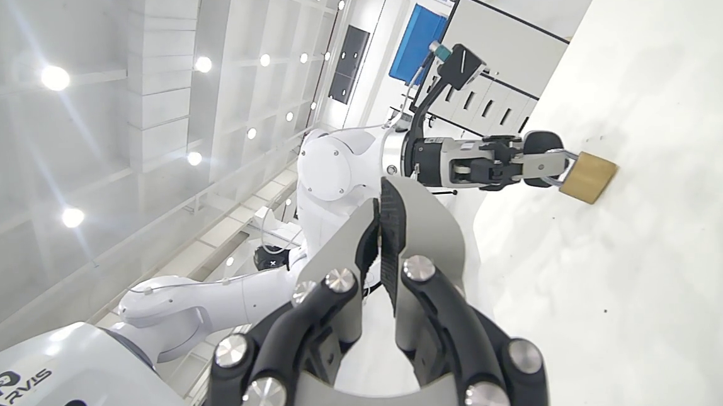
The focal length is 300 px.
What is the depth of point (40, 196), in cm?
277.8
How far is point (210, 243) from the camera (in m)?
5.251
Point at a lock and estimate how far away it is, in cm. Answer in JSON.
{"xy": [588, 176], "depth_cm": 27.8}
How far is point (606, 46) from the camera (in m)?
0.355
